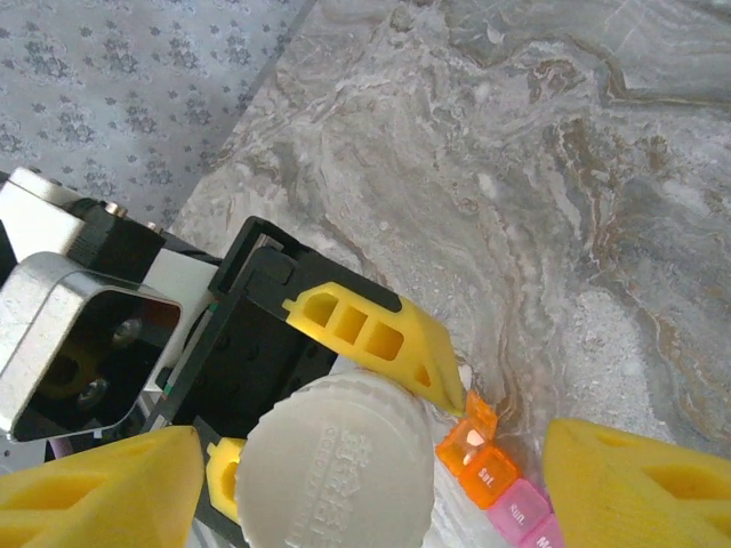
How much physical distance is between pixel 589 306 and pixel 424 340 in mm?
258

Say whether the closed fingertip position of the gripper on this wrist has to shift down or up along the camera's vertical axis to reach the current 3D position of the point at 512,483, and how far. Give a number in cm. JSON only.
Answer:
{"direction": "down", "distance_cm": 11.4}

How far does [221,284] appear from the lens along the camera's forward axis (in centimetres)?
16.9

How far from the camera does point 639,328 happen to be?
1.059 feet

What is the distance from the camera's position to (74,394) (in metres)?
0.114

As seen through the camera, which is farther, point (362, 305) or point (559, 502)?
point (362, 305)

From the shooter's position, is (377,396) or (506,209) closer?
(377,396)

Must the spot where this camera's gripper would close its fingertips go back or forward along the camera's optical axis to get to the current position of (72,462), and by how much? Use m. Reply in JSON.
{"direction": "back", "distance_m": 0.020}

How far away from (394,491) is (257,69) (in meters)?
0.778

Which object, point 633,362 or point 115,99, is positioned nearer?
point 633,362

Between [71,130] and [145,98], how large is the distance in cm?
11.0

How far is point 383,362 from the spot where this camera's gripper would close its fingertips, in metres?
0.047

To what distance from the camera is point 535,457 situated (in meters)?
0.333

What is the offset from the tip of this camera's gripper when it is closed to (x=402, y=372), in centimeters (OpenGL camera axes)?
(1.0, 0.5, -4.4)

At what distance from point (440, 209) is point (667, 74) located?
218mm

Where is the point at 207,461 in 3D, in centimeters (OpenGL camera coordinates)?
(-5.3, -6.2, -14.6)

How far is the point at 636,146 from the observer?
362 millimetres

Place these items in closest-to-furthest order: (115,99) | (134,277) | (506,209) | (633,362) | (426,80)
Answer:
(134,277) < (633,362) < (506,209) < (426,80) < (115,99)

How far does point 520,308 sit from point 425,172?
0.179 m

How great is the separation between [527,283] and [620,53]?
0.740ft

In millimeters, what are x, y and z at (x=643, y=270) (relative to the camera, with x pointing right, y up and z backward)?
(208, 3, -333)

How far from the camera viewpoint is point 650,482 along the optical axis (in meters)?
0.065

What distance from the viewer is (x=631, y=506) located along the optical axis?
64 millimetres

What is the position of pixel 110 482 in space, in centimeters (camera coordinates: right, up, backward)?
(-3.9, -3.2, -6.8)

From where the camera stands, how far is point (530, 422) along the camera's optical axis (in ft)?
1.123

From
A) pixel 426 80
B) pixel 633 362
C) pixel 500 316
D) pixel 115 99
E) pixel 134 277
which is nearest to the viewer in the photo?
pixel 134 277

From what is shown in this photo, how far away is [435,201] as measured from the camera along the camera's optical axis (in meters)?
0.452
